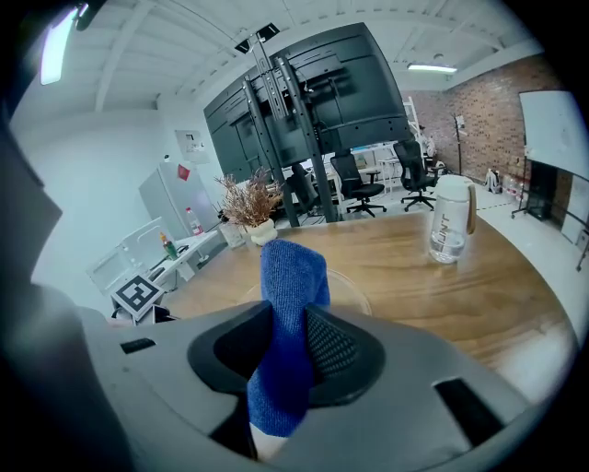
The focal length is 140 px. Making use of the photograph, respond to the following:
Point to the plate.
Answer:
(354, 288)

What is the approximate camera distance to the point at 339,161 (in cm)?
193.3

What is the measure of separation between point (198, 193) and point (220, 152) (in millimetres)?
750

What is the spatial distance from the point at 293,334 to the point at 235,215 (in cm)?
43.9

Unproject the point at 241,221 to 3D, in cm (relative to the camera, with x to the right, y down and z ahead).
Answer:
(-18.0, -4.9, 47.7)

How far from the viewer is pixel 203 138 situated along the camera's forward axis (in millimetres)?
1751

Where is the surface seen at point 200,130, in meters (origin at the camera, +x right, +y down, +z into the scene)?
(-1.478, -1.688, 1.675)

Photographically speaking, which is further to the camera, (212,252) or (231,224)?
(212,252)

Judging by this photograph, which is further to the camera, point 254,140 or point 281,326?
point 254,140

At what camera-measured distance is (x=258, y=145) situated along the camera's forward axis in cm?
67.3

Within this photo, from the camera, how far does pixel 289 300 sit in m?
0.101

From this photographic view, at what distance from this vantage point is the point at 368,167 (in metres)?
2.708

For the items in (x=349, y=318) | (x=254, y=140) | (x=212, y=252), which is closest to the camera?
(x=349, y=318)

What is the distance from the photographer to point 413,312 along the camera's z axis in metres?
0.156

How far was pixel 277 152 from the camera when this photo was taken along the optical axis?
0.686 meters

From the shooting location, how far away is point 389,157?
249.8cm

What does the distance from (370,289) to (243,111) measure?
3.073 ft

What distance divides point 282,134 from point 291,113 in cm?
11.3

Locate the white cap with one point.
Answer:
(452, 187)

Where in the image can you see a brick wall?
[479, 121]
